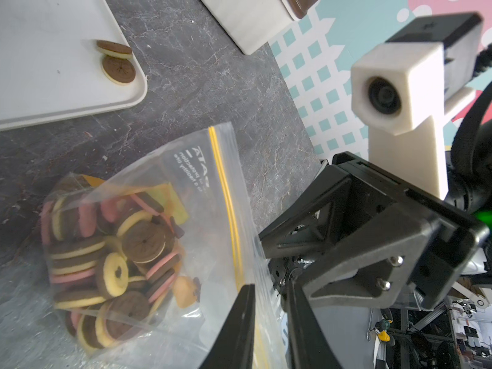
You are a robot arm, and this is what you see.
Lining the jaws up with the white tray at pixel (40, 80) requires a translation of twenty centimetres left and eight centimetres up.
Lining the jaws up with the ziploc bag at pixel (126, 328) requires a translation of ten centimetres left and seven centimetres down.
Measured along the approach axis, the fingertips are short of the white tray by fourteen centimetres.
